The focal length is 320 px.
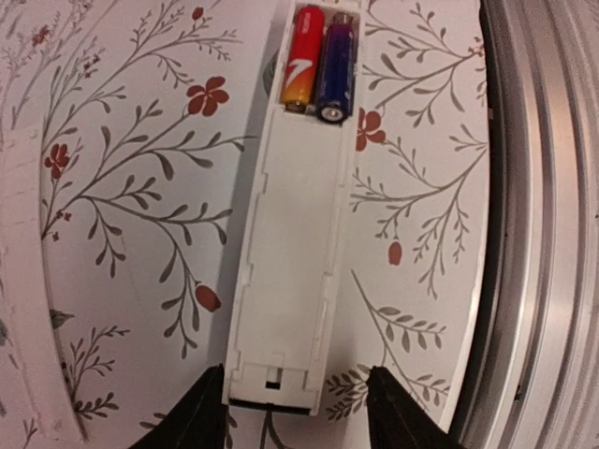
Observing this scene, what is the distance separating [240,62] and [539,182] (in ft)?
0.480

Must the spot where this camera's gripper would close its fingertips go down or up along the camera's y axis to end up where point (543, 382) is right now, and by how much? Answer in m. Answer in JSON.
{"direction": "down", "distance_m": 0.027}

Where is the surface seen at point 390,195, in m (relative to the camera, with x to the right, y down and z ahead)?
(0.035, -0.009, 0.116)

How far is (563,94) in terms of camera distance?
12.7 centimetres

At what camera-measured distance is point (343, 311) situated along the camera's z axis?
0.362 ft

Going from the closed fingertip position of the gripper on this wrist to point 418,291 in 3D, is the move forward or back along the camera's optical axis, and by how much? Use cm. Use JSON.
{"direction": "forward", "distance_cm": 1.9}

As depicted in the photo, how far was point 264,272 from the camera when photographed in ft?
0.286

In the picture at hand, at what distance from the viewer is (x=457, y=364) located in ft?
0.360

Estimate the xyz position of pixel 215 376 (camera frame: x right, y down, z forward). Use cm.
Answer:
(-2.4, 4.6, 8.5)

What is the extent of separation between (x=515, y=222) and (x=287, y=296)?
107 millimetres

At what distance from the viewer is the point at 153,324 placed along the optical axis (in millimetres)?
107

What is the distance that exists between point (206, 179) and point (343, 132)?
0.053m

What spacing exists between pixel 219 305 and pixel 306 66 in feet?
0.285

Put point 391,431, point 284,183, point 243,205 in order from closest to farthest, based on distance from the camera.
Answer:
1. point 391,431
2. point 284,183
3. point 243,205

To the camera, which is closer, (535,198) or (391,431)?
(391,431)

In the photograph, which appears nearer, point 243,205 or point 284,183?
point 284,183

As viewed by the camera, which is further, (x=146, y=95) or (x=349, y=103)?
(x=146, y=95)

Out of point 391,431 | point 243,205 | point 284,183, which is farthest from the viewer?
point 243,205

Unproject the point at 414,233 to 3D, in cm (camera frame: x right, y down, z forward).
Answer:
(4.4, 0.5, 11.5)

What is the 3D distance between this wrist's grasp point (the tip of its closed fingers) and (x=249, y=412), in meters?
0.029

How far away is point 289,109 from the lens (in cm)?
9.6

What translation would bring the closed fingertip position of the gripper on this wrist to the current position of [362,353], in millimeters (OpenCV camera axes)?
(24, -3, 15)

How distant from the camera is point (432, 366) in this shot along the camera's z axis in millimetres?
109

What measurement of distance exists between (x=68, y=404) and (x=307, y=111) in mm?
154

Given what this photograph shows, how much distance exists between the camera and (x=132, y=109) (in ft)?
0.381

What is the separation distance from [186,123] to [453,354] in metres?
0.140

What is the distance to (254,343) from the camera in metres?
0.085
